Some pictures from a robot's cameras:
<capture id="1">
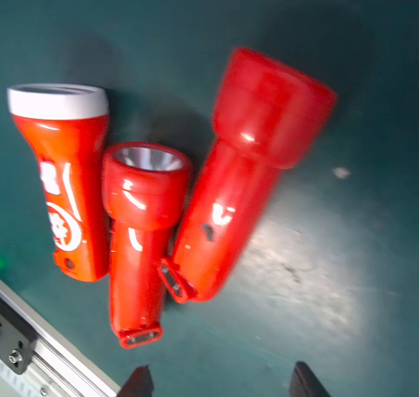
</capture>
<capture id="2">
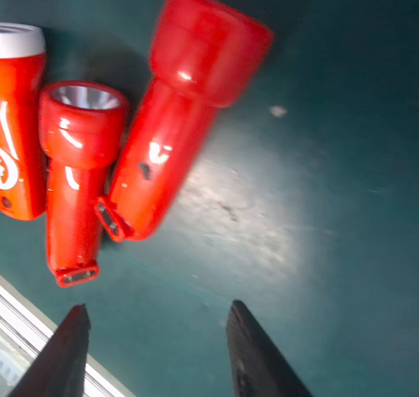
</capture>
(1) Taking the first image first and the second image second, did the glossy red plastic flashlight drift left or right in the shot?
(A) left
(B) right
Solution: A
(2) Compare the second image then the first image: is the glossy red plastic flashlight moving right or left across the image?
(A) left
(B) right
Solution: B
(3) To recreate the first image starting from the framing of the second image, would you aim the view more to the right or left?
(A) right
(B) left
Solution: B
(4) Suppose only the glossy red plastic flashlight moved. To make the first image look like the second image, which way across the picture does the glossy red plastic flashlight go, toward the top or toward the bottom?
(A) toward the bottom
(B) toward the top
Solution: B
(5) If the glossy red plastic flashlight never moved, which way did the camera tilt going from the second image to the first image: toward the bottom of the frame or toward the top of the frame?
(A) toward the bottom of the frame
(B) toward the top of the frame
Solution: B
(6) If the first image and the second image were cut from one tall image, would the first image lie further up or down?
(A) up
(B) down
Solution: A
